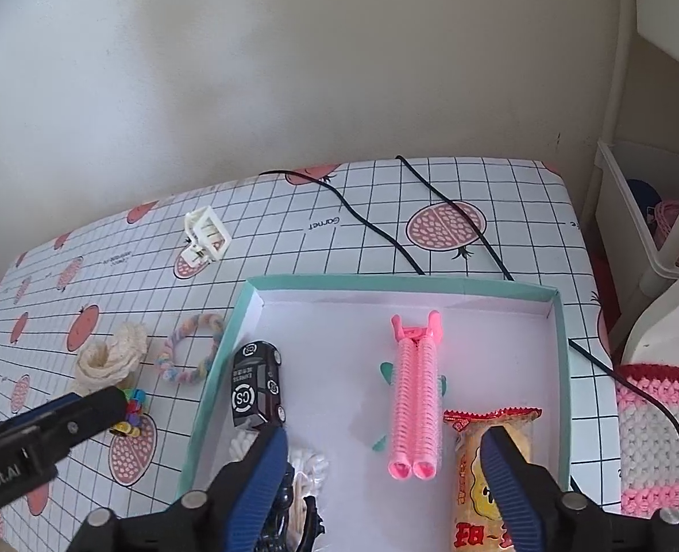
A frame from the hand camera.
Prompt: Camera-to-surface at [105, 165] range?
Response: 54.2 cm

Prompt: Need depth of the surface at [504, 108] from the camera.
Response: 36.3 cm

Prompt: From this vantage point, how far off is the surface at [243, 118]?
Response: 45.4 cm

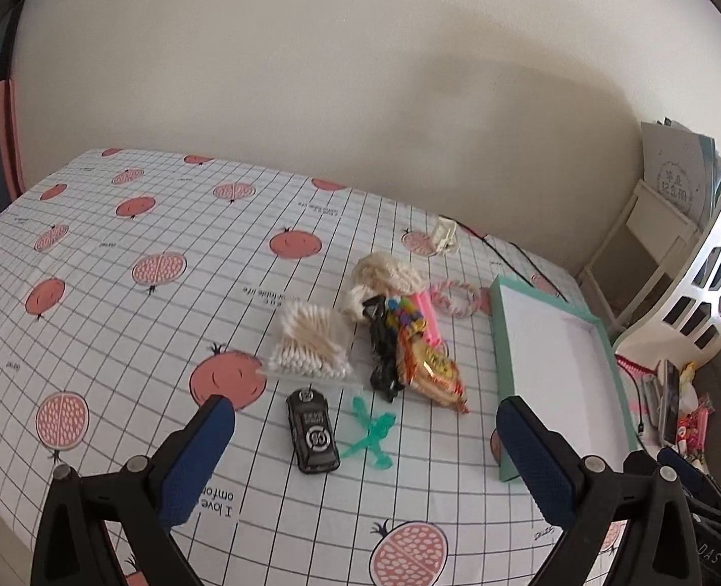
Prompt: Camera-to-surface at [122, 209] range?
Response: 37.1 cm

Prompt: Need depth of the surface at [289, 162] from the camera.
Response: 66.1 cm

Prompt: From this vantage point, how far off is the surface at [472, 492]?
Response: 21.3 cm

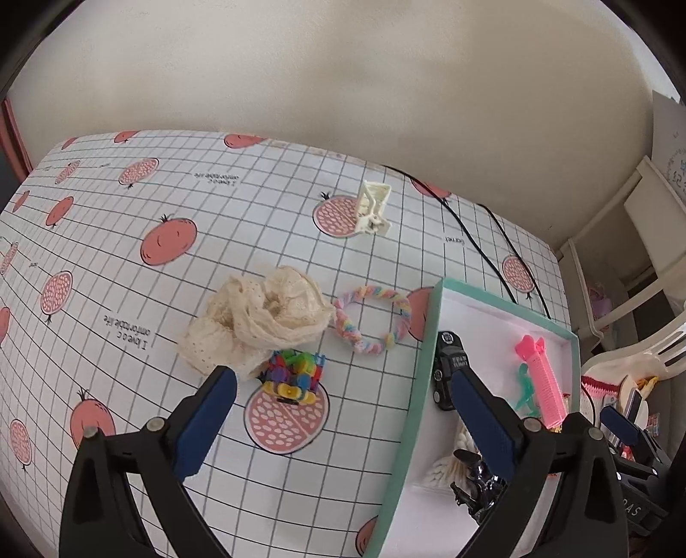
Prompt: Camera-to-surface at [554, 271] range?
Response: 33.7 cm

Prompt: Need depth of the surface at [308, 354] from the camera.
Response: 18.9 cm

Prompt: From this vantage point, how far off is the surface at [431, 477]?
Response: 16.7 cm

